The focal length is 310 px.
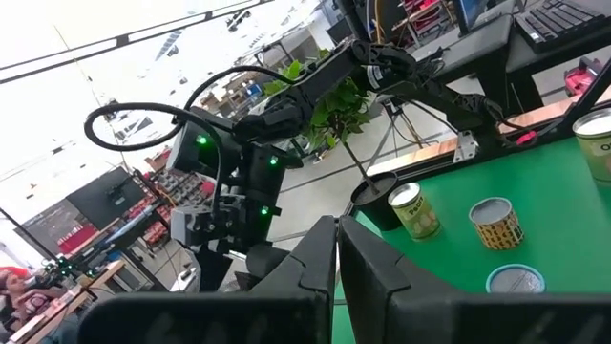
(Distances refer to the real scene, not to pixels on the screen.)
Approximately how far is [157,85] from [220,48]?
1.193 m

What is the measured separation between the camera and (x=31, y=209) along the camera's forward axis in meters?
3.534

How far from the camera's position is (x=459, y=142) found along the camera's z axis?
0.817m

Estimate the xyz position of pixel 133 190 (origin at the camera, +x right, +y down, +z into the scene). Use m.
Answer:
(-1.852, 0.164, 3.249)

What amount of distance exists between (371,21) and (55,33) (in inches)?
113.83

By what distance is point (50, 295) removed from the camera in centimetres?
255.1

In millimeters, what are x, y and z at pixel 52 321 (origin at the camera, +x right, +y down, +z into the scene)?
(-1794, 1024, 2142)

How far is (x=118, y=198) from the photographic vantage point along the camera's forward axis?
3.107 meters

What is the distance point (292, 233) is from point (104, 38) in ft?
8.499

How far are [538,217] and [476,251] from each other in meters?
0.114

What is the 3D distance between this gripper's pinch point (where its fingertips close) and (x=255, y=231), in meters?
0.251

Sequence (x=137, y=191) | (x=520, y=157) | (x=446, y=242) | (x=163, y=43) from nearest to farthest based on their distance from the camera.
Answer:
1. (x=446, y=242)
2. (x=520, y=157)
3. (x=137, y=191)
4. (x=163, y=43)

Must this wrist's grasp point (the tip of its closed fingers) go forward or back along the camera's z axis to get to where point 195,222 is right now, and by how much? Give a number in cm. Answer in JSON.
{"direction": "forward", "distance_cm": 19.3}

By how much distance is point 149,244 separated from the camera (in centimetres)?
390.0

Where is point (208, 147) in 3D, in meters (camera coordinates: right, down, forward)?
(-0.107, -0.029, 0.331)

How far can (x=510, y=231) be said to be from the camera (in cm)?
48.1

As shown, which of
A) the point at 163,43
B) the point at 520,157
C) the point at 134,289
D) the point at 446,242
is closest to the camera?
the point at 446,242

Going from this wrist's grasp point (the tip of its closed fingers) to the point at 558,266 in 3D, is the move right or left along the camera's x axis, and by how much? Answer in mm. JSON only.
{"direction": "right", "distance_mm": 334}

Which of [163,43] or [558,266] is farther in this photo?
[163,43]

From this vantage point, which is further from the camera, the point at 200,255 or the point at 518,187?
the point at 518,187

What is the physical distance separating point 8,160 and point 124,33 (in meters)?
2.039

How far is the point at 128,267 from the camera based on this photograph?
2.800m

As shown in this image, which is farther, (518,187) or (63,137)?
(63,137)

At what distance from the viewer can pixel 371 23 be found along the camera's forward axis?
1.150 metres

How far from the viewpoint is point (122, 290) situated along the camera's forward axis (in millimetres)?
2681

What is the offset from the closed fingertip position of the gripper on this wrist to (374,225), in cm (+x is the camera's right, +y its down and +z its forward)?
(14.8, 10.0, 62.9)

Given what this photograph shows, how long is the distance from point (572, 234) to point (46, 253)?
4.363 meters
